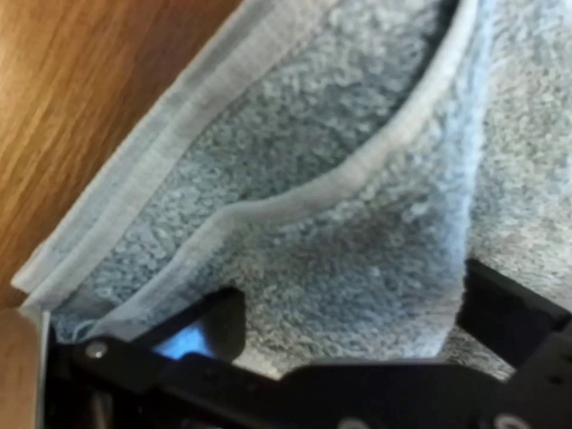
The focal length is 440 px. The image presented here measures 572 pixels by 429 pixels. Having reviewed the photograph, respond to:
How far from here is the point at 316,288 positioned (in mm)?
136

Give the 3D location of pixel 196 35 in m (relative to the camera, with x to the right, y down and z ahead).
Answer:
(-0.023, -0.046, 0.112)

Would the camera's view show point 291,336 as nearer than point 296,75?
No

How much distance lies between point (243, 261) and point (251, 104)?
0.047 metres

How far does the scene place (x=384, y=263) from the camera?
5.19 inches

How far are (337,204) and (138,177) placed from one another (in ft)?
0.182

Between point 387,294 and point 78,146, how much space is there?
3.90 inches

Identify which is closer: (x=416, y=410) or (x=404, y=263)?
(x=416, y=410)

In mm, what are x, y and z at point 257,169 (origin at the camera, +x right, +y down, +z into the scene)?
(-8, -13, 124)

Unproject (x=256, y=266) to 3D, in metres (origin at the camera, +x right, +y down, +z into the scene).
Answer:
(-0.009, 0.016, 0.134)

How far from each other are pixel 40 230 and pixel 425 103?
11.2 centimetres

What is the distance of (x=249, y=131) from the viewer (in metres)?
0.118

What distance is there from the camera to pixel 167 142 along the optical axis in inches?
4.58

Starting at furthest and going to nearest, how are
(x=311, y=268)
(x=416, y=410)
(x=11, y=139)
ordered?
(x=311, y=268) > (x=11, y=139) > (x=416, y=410)

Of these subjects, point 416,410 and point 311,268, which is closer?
point 416,410

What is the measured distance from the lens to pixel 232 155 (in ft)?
0.398

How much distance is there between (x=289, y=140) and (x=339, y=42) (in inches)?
1.08

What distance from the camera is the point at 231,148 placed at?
0.120 m

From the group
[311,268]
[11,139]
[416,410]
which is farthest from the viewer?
[311,268]

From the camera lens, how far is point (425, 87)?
11.7 cm

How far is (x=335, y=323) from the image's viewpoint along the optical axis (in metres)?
0.140

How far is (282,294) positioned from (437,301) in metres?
0.048

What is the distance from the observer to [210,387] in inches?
3.16
